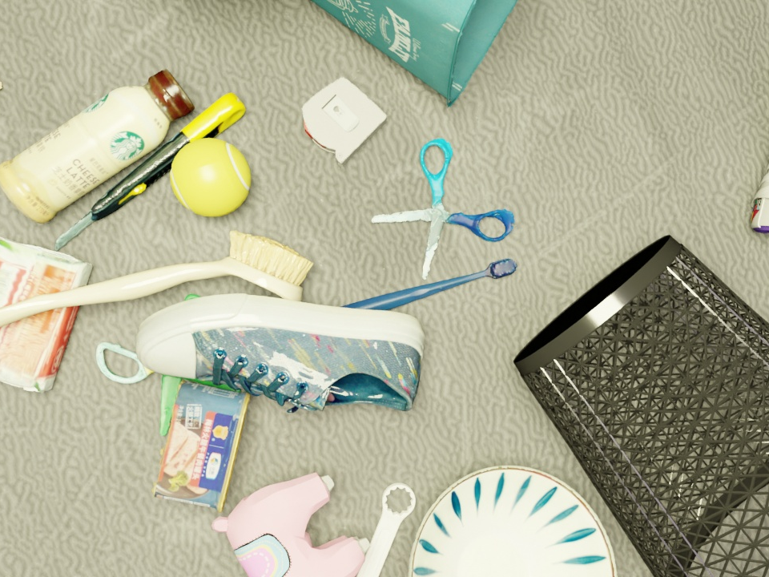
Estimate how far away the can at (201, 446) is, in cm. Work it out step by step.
Opposite edges: (214, 386), (186, 501)
Physical size parallel to the image plane: about 9.9 cm
Size in pixels = sqrt((214 - 186)^2 + (501 - 386)^2) = 118 px
Focal length: about 740 px
Distance from the camera = focal length * physical size / size in pixels = 740 * 9.9 / 118 = 62.1 cm
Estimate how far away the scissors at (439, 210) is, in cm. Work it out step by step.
Opposite edges: (421, 147), (504, 238)
Physical size parallel to the image plane: about 11.0 cm
Size in pixels = sqrt((504 - 421)^2 + (238 - 147)^2) = 123 px
Distance from the camera = focal length * physical size / size in pixels = 740 * 11.0 / 123 = 66.2 cm
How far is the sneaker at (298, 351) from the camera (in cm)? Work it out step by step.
Opposite edges: (137, 335), (420, 368)
Physical size parallel to the image plane: about 22.9 cm
Size in pixels = sqrt((420 - 137)^2 + (368 - 335)^2) = 285 px
Distance from the camera = focal length * physical size / size in pixels = 740 * 22.9 / 285 = 59.5 cm
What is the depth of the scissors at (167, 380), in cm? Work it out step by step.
Opposite edges: (197, 294), (161, 435)
Physical size parallel to the image plane: about 12.6 cm
Size in pixels = sqrt((197 - 161)^2 + (435 - 294)^2) = 146 px
Distance from the camera = focal length * physical size / size in pixels = 740 * 12.6 / 146 = 63.9 cm
